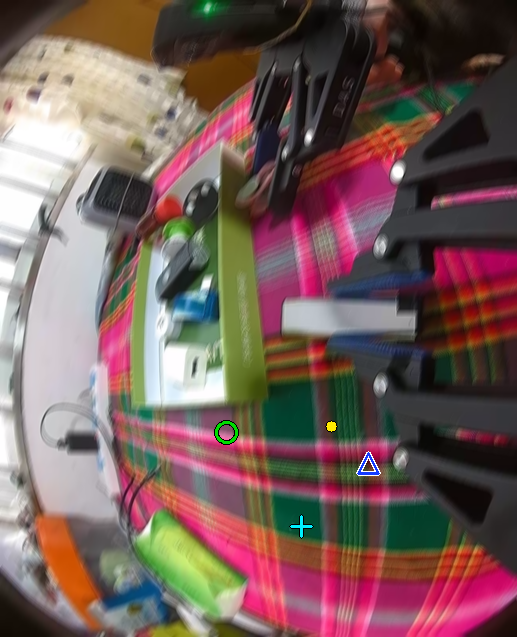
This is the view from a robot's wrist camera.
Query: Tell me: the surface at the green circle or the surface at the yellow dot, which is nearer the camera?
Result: the surface at the yellow dot
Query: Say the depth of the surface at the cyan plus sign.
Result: 11.4 cm
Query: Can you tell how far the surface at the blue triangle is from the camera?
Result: 10.3 cm
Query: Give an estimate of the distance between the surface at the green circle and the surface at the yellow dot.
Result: 8.3 cm
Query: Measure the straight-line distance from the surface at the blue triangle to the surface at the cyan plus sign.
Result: 6.7 cm
